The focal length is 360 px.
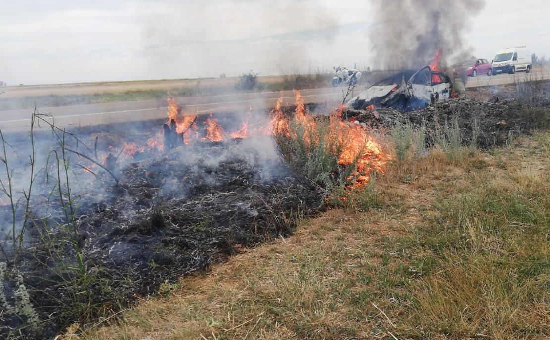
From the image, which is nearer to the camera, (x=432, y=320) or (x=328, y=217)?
(x=432, y=320)

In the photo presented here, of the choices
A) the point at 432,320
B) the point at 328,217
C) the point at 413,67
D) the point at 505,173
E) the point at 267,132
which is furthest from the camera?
the point at 413,67

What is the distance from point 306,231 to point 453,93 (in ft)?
39.1

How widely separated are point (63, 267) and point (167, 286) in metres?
0.93

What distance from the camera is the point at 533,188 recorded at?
5.28m

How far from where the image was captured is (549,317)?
9.07ft

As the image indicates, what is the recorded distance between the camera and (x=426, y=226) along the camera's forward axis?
14.4 ft

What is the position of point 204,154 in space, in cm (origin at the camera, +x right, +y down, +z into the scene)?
(-136, -31, 699)

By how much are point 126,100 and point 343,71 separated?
450 inches

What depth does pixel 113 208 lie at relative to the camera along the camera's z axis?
4.77 metres

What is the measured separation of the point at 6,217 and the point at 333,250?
4.04 meters

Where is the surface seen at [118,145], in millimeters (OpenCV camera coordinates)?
(-3687, -572, 8523)

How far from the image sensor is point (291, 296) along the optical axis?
3.10 m

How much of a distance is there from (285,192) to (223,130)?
4424 millimetres

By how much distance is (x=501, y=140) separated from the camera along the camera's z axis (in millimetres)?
8469

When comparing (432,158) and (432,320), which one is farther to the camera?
(432,158)

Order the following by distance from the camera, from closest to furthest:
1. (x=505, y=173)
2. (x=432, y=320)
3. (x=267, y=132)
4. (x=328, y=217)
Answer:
1. (x=432, y=320)
2. (x=328, y=217)
3. (x=505, y=173)
4. (x=267, y=132)

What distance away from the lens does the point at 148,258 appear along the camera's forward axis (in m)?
3.85

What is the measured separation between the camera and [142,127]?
10414mm

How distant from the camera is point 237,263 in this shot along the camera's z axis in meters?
3.94

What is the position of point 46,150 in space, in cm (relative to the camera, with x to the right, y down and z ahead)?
(-451, -38, 710)

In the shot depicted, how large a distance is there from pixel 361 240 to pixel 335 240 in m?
0.30
